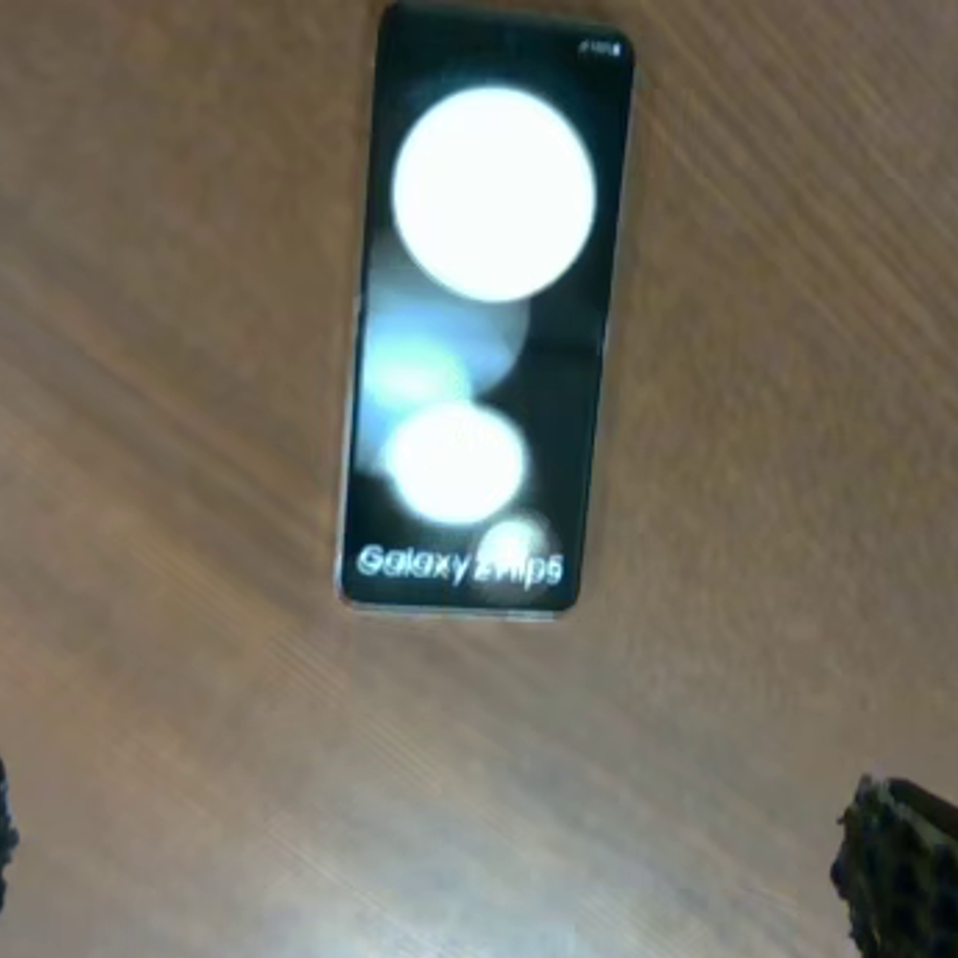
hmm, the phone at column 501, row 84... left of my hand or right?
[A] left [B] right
B
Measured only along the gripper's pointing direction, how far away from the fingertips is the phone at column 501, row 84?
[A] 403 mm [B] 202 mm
B
